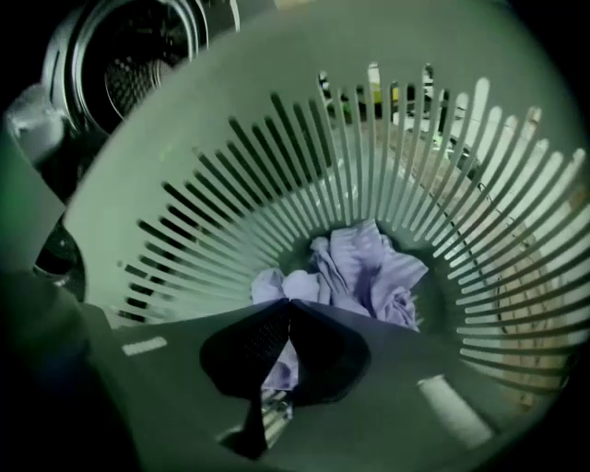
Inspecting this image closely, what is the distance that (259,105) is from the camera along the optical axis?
3.40 inches
